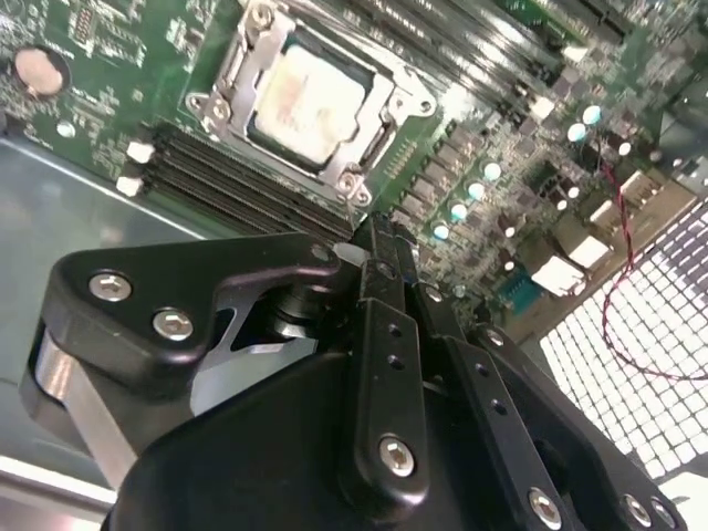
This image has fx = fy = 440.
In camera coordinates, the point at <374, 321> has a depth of 91 mm.
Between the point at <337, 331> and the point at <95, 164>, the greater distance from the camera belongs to the point at <95, 164>.
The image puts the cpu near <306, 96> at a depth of 197 mm.
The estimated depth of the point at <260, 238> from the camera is 103 mm.
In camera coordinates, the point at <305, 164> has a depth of 220 mm.
